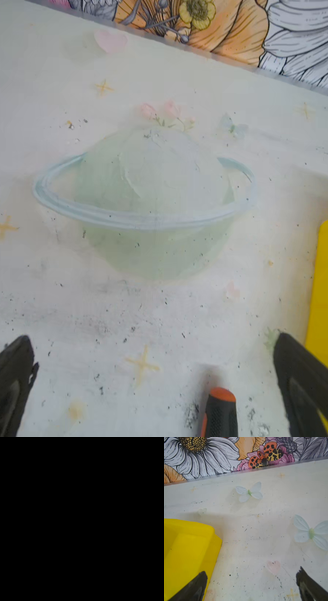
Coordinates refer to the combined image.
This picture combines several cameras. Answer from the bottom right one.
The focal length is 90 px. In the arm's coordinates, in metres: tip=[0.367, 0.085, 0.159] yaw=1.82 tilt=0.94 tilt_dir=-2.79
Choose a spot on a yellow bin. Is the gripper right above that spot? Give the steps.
Yellow bin: at (166, 550)
Going straight down, the gripper lands at: (259, 574)
Error right in the image ≈ -0.272 m
Error up in the image ≈ 0.061 m
Image right, in the arm's axes = (cos(yaw), sin(yaw)) = (cos(1.82), sin(1.82)) = (-0.247, 0.969)
Image up, in the arm's axes = (-sin(yaw), cos(yaw)) = (-0.969, -0.247)
Move = error right · image right + error up · image up = -0.272 · (-0.247, 0.969) + 0.061 · (-0.969, -0.247) = (0.008, -0.279) m
Target = tip + move = (0.367, 0.085) + (0.008, -0.279) = (0.375, -0.194) m
Length of the move = √(0.008² + (-0.279)²) = 0.279 m
Lined up (within 0.02 m)? 0.279 ≥ 0.02, so no
